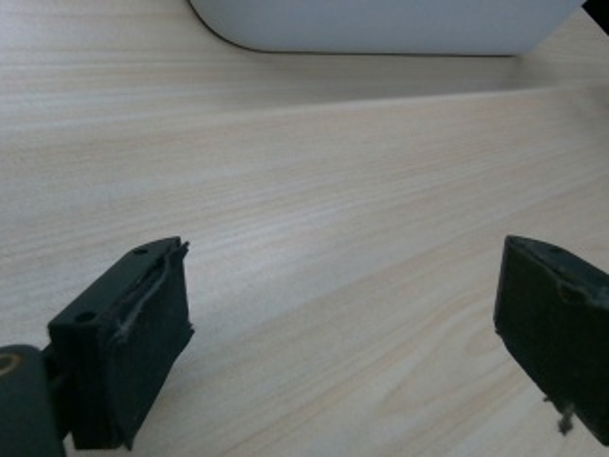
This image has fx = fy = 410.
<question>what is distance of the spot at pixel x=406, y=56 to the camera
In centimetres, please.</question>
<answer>26.4 cm</answer>
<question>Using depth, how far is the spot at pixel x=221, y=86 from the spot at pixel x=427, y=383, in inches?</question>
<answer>5.8 in</answer>
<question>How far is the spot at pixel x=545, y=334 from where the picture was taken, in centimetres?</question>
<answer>7.8 cm</answer>
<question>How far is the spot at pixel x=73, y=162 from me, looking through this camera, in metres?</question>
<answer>0.135 m</answer>
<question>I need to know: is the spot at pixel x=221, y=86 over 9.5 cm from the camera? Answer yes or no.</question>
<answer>Yes</answer>
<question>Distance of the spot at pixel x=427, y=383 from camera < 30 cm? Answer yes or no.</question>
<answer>Yes</answer>
